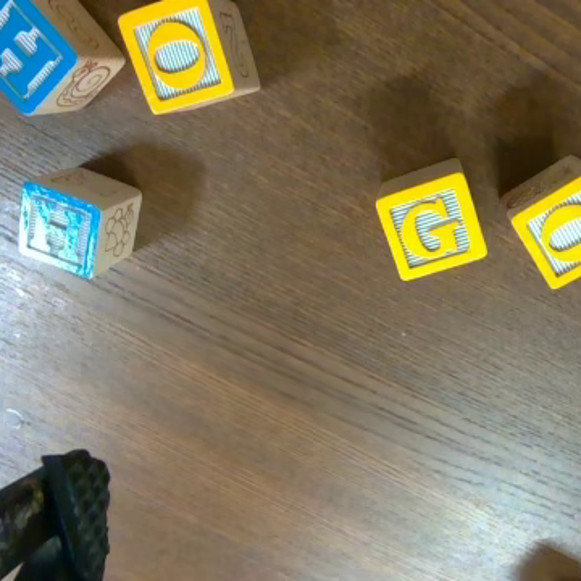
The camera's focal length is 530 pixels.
Prompt: To crop away whatever lies beyond the yellow cube near (564, 212), on the side opposite the blue block near (15, 45), which edge of the image would you trim, left or right?
Response: right

Prompt: Which side edge of the image does the blue block near (15, 45) fail to be nearer to than the yellow cube near (564, 212), right or left?
Response: right

